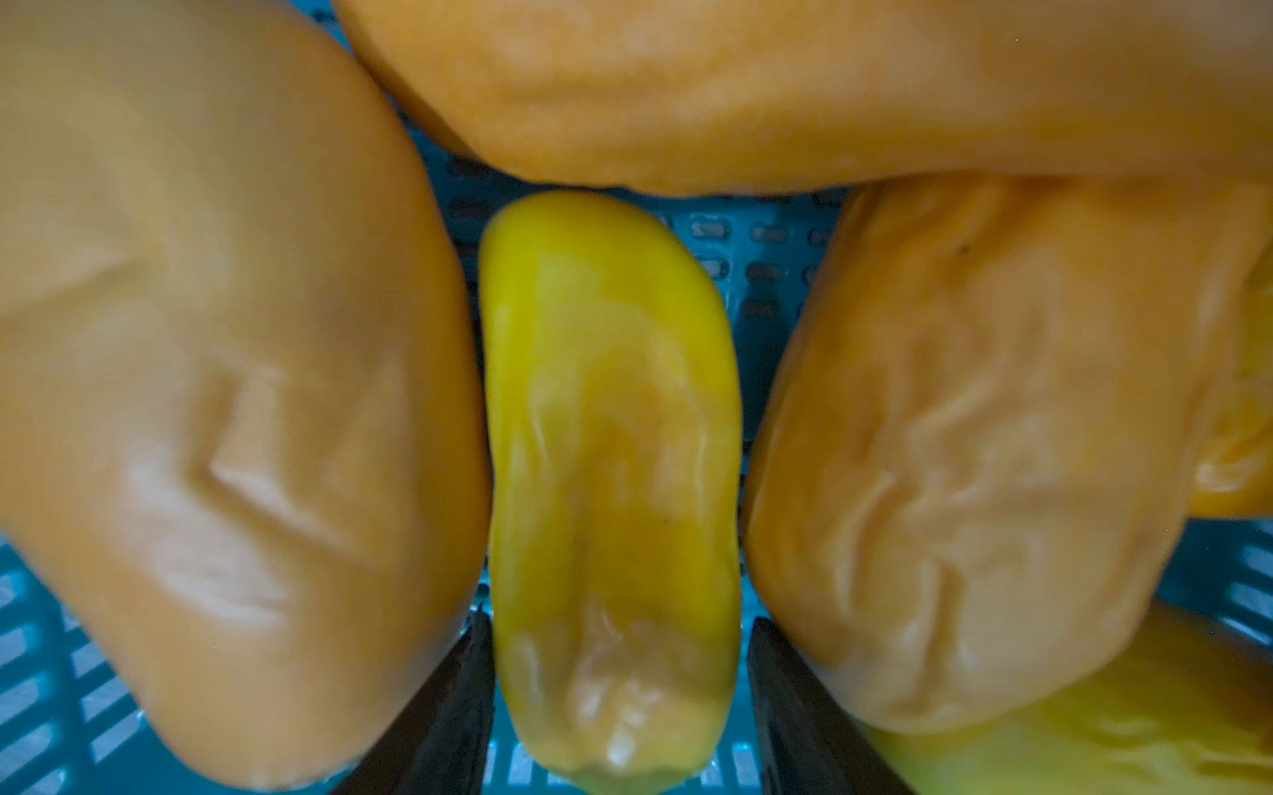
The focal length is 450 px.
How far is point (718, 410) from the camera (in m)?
0.074
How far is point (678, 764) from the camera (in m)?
0.081
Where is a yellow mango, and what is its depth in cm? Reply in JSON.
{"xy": [612, 368], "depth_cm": 7.2}
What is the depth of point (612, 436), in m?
0.074
